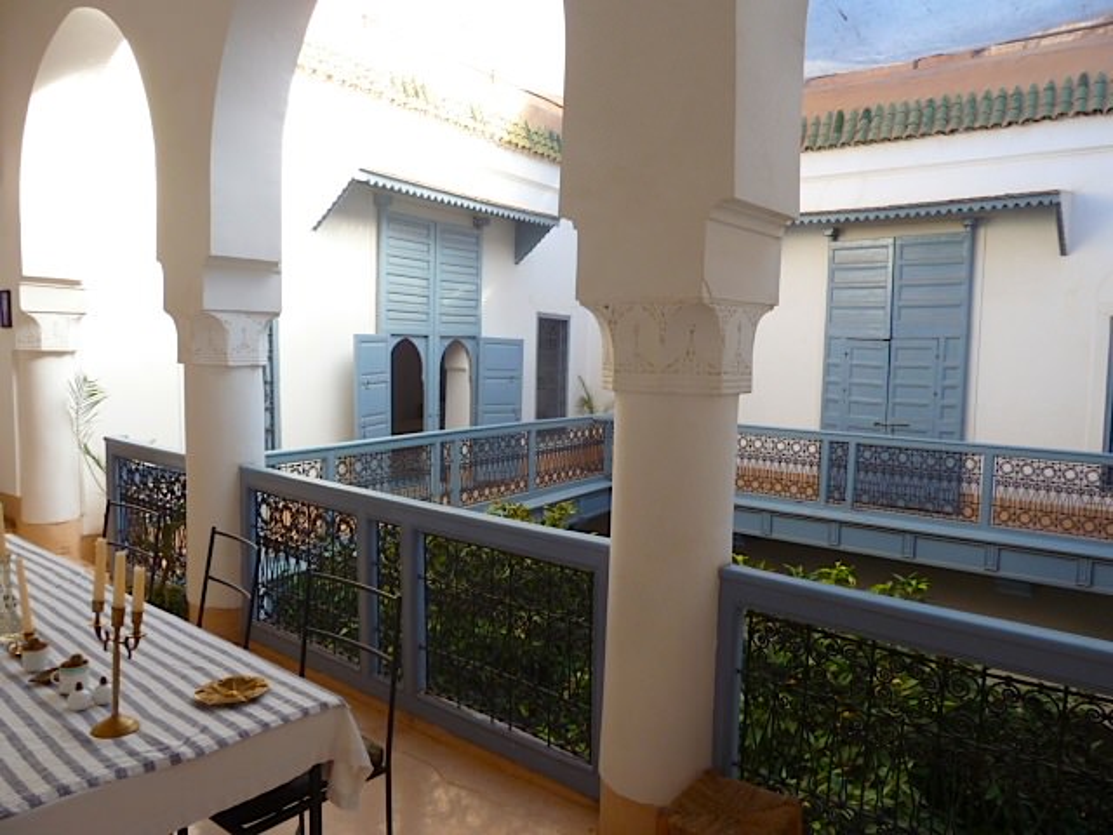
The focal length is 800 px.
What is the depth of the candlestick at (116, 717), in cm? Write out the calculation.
Edges: (123, 607), (101, 740)
Physical span ≈ 28.9 cm
Span in pixels = sqrt((123 - 101)^2 + (740 - 607)^2) = 135 px
Depth = focal length * physical span / span in pixels = 800 * 28.9 / 135 = 171.3 cm
